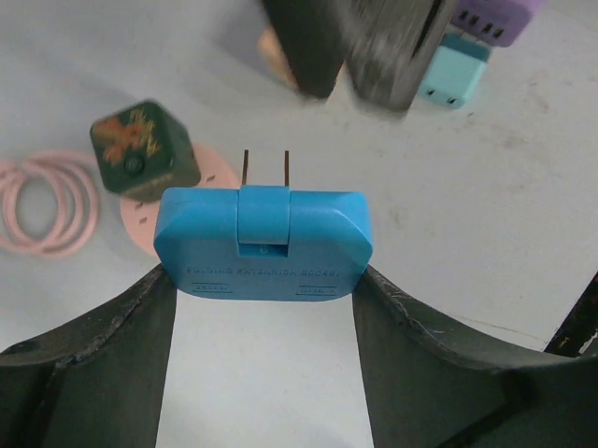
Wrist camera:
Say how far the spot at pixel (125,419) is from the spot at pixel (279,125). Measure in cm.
29.9 cm.
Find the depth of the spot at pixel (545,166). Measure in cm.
33.3 cm.
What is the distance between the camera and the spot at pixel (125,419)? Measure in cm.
8.8 cm.
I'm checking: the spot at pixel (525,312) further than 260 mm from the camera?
Yes.
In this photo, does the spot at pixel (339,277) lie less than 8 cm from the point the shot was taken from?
No.
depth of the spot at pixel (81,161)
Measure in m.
0.364 m.
